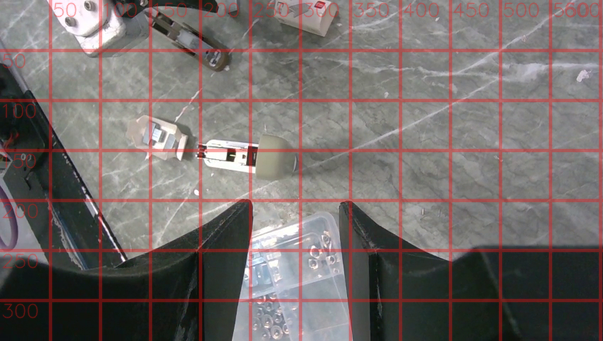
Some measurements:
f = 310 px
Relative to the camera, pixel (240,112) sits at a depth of 33.0cm.
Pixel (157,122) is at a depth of 36.6cm.
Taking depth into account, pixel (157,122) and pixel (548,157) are 38.7cm apart.
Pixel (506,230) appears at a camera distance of 23.6cm.
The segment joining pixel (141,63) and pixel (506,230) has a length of 43.4cm.
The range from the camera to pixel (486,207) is 24.2cm.
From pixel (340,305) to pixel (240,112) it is 21.6cm.
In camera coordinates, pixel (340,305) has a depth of 27.6cm.
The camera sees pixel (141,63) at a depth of 38.9cm.
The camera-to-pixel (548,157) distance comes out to 22.9cm.
